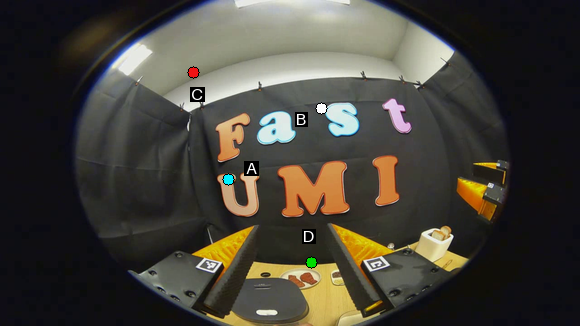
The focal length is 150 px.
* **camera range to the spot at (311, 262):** 669 mm.
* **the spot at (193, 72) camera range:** 1509 mm.
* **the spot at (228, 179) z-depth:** 871 mm.
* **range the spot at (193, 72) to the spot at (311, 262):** 3115 mm.
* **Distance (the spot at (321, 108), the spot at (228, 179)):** 776 mm.
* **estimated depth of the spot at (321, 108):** 807 mm.
